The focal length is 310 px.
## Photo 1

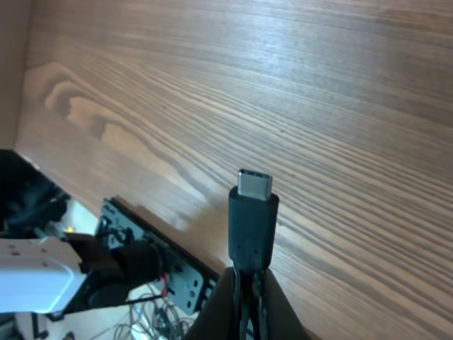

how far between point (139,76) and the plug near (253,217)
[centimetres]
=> ~47.2 centimetres
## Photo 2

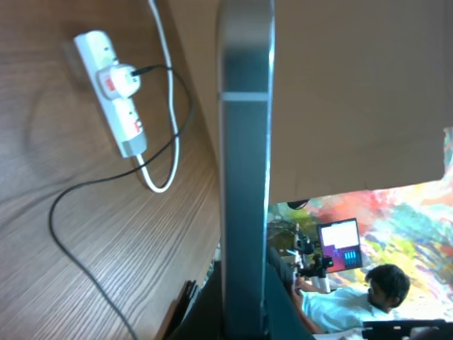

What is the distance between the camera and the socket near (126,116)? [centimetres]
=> ~52.4 centimetres
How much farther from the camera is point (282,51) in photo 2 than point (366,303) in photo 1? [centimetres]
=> 48.0 centimetres
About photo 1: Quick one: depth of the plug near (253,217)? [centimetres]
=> ~8.1 centimetres
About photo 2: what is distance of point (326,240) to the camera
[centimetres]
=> ~243.3 centimetres
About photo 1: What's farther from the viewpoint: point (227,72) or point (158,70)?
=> point (158,70)
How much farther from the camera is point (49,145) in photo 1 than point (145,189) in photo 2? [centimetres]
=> 8.9 centimetres
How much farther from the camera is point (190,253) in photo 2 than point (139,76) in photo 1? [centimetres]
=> 21.8 centimetres
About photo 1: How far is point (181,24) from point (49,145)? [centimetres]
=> ~42.2 centimetres
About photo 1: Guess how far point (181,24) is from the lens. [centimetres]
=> ~44.3 centimetres
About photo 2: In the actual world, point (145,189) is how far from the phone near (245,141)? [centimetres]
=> ~56.2 centimetres
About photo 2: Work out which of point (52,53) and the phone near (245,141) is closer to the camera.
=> the phone near (245,141)
